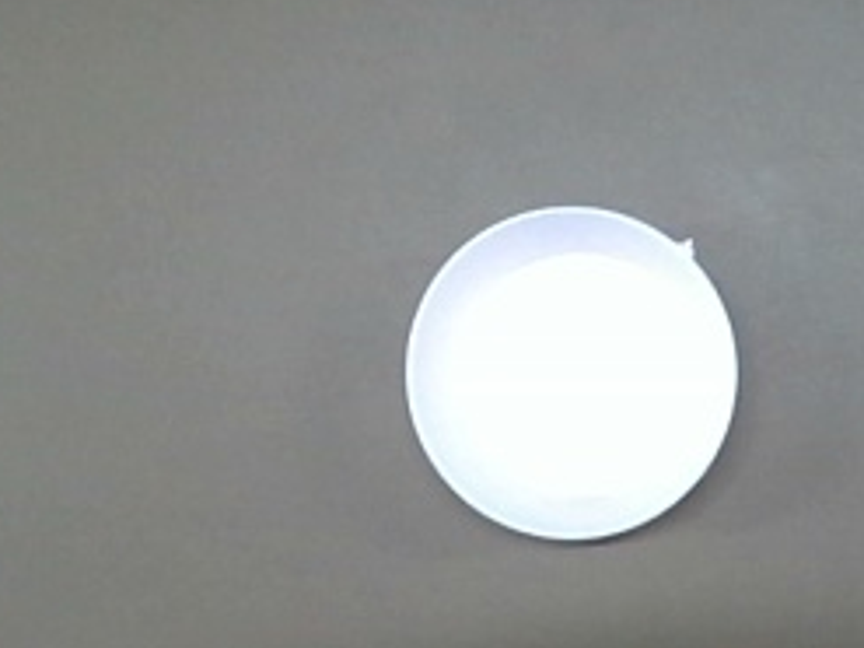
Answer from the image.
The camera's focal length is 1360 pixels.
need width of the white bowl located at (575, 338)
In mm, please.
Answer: My estimate is 125 millimetres.
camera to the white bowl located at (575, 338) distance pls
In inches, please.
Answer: Roughly 20.9 inches.
